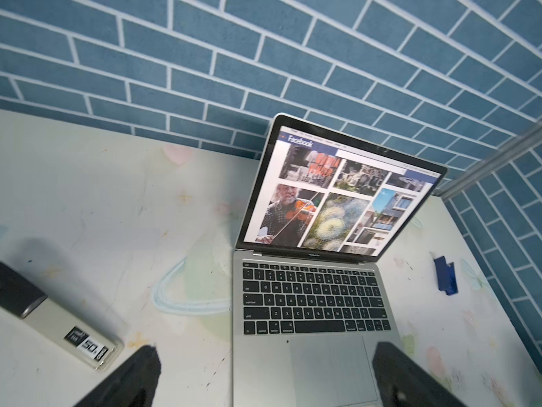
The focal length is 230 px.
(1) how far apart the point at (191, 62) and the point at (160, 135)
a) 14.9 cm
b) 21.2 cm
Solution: a)
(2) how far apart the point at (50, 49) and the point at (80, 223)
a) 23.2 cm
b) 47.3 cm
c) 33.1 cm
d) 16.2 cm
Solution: a)
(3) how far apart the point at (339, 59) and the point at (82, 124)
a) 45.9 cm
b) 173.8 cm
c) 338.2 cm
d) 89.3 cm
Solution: a)
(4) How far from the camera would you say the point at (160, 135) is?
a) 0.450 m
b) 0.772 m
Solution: a)
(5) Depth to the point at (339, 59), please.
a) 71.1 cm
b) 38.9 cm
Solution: b)
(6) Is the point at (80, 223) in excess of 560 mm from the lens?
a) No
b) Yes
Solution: a)
